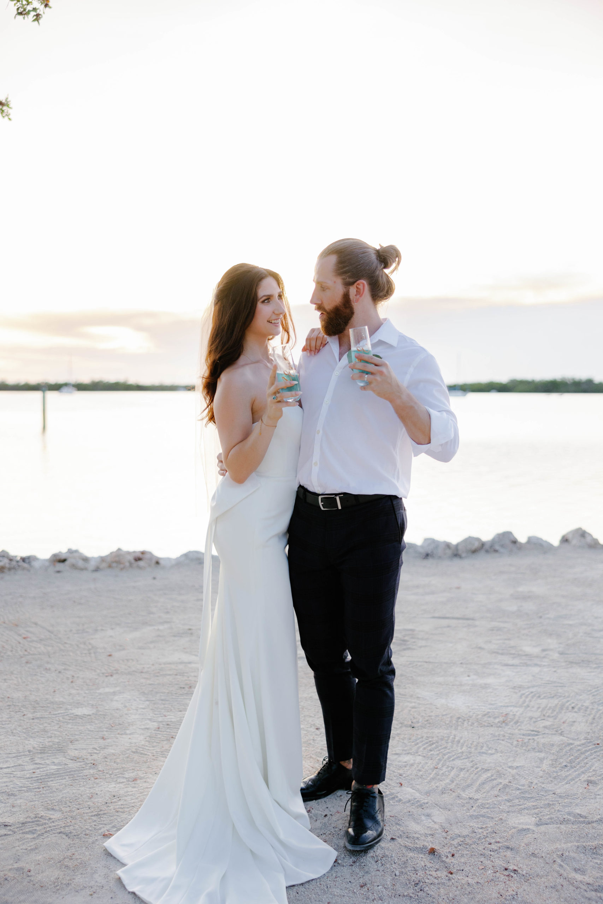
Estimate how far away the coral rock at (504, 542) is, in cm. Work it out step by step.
Opposite edges: (483, 549), (517, 539)
Physical size ≈ 36.4 cm
Apparent size = √((517 - 483)² + (549 - 539)²) = 35 px
Focal length ≈ 710 px
Depth = focal length · physical size / apparent size = 710 · 36.4 / 35 = 738.4 cm
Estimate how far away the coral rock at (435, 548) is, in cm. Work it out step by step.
Opposite edges: (419, 548), (457, 549)
Physical size ≈ 37.7 cm
Apparent size = √((457 - 419)² + (549 - 548)²) = 38 px
Depth = focal length · physical size / apparent size = 710 · 37.7 / 38 = 704.4 cm
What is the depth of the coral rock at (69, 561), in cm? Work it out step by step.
Opposite edges: (48, 559), (90, 562)
Physical size ≈ 39.5 cm
Apparent size = √((90 - 48)² + (562 - 559)²) = 42 px
Depth = focal length · physical size / apparent size = 710 · 39.5 / 42 = 667.7 cm
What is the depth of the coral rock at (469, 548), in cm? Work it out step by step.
Opposite edges: (456, 552), (483, 541)
Physical size ≈ 29.6 cm
Apparent size = √((483 - 456)² + (552 - 541)²) = 29 px
Depth = focal length · physical size / apparent size = 710 · 29.6 / 29 = 724.7 cm
